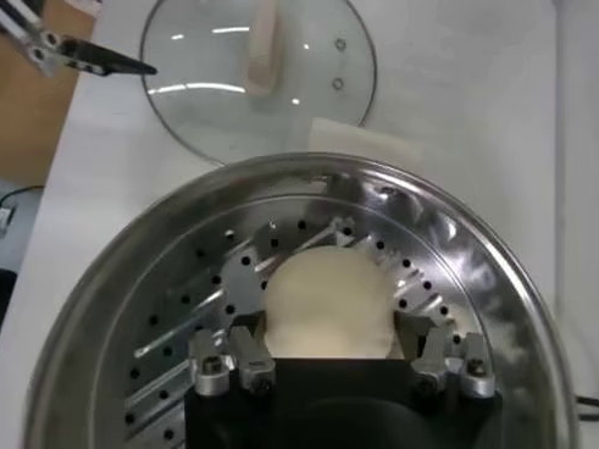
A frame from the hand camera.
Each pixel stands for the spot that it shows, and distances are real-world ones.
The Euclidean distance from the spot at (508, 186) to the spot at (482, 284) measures 27.5 centimeters.
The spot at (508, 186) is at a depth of 47.9 centimeters.
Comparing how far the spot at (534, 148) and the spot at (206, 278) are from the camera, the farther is the spot at (534, 148).
